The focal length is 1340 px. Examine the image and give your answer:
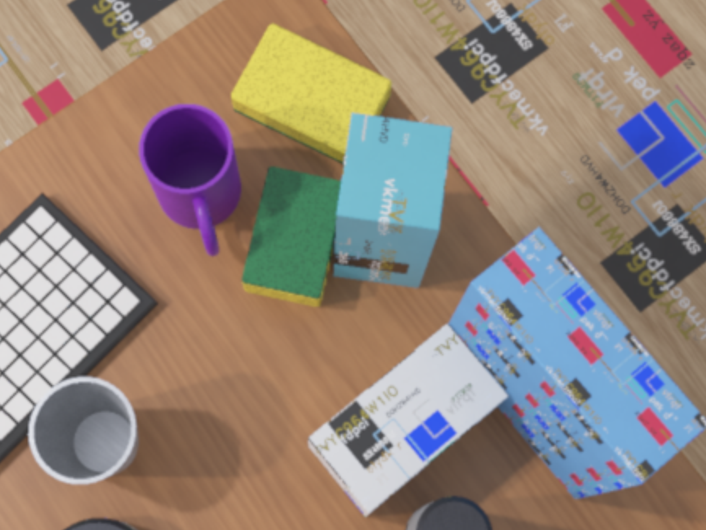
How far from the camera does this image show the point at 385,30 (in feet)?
6.259

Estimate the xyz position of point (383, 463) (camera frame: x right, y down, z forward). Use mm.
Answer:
(22, 144, 974)

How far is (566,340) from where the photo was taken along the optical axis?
849 mm

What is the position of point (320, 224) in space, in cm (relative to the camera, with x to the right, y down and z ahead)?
(-2.6, -3.2, 105.1)

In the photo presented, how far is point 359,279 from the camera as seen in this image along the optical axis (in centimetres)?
108.3

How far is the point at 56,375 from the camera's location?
1045 mm

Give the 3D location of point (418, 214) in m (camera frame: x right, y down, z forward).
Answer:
(0.043, -0.034, 0.891)

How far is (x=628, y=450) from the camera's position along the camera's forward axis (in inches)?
32.87

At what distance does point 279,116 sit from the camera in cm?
107.5

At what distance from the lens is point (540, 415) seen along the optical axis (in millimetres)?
948

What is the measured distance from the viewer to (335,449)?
975 mm

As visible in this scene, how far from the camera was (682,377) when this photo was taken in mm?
1812

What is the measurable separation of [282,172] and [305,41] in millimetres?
114
